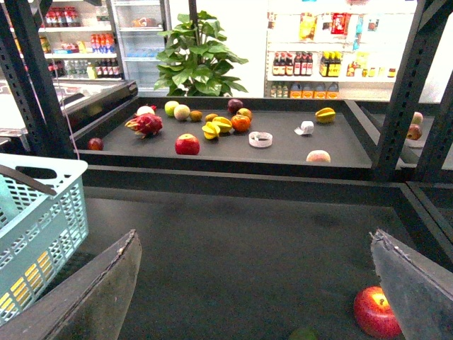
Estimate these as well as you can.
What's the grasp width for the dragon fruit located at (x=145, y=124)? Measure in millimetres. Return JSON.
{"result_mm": 87}
